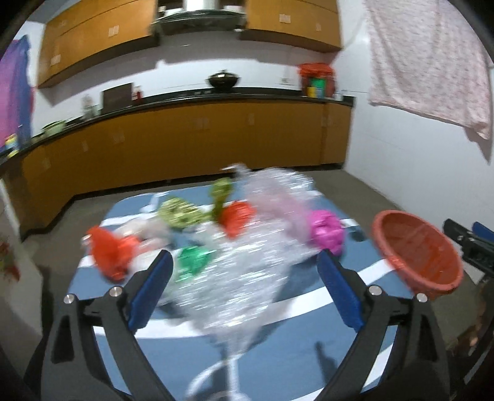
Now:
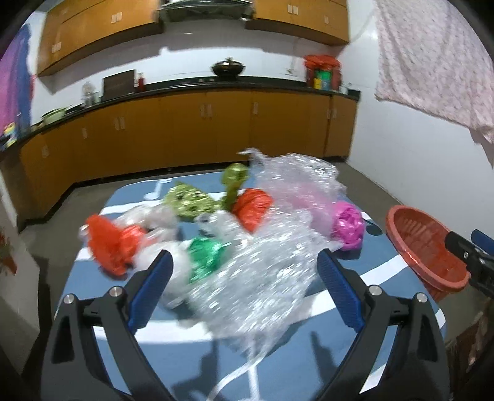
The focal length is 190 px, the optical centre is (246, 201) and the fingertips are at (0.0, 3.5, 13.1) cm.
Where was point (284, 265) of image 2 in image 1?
[258, 269]
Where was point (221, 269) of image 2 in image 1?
[201, 272]
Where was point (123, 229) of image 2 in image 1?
[121, 239]
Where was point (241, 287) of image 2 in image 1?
[219, 287]
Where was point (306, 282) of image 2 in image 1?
[279, 284]
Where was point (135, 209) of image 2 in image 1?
[132, 221]
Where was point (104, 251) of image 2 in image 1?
[103, 259]
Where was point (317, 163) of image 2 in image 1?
[294, 176]
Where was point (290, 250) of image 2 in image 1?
[264, 255]
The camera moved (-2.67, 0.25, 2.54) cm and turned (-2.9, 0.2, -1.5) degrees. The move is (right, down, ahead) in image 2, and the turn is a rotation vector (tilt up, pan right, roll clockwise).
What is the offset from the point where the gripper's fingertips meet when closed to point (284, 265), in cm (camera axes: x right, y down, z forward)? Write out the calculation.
In image 1: (258, 269)
Lens distortion: too large to triangulate
Depth by eye ≈ 17.1 cm
Right of the camera ≈ 3.6 cm
Down from the camera ≈ 6.1 cm
Offset = (right, down, depth) − fingertips = (3.6, 6.1, 17.1) − (0.0, 3.5, 13.1) = (3.6, 2.6, 4.0) cm
Between the fingers? no
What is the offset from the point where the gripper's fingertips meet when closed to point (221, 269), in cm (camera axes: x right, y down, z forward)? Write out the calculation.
In image 1: (201, 272)
Lens distortion: too large to triangulate
Depth by eye ≈ 15.8 cm
Right of the camera ≈ -2.2 cm
Down from the camera ≈ 6.0 cm
Offset = (right, down, depth) − fingertips = (-2.2, 6.0, 15.8) − (0.0, 3.5, 13.1) = (-2.2, 2.5, 2.7) cm
Between the fingers? no
